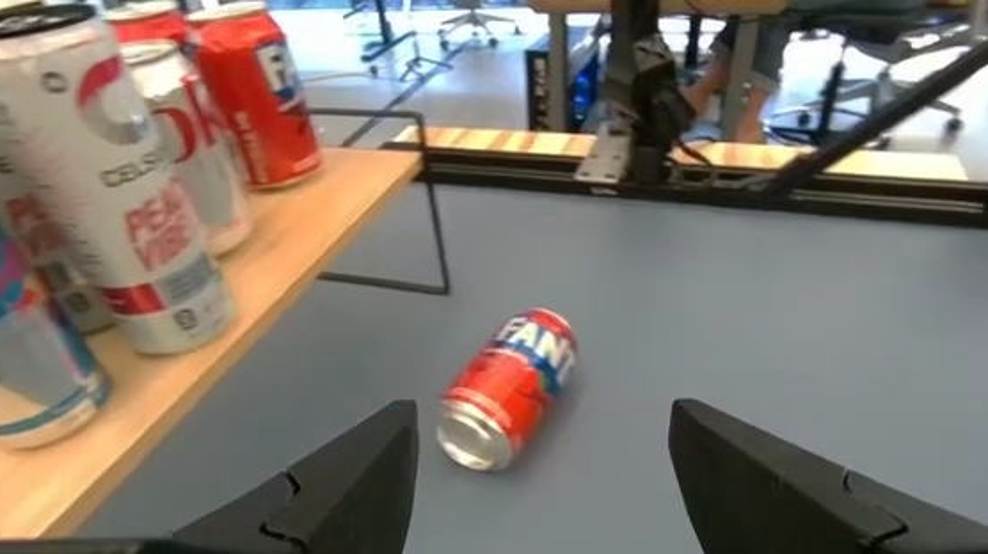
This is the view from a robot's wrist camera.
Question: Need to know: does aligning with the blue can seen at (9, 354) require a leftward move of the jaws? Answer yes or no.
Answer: Yes.

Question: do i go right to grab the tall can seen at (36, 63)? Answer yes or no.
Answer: No.

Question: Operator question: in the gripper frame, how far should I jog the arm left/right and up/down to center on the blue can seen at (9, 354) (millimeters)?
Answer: The in-plane displacement from the gripper axis to the blue can seen at (9, 354) amounts to 201 millimeters left and 33 millimeters down.

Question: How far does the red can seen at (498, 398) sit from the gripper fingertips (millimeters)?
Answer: Approximately 264 millimeters.

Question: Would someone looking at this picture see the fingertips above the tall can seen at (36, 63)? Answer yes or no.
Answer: No.

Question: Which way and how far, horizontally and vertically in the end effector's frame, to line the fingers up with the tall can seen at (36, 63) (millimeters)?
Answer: The gripper should go 173 millimeters left and 74 millimeters up.

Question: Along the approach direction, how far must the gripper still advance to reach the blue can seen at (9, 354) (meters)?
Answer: 0.110 meters ahead.

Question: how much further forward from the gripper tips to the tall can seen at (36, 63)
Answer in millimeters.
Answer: 126 millimeters or so.

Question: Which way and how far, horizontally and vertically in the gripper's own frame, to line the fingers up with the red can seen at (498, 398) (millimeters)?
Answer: The in-plane displacement from the gripper axis to the red can seen at (498, 398) amounts to 6 millimeters left and 117 millimeters down.

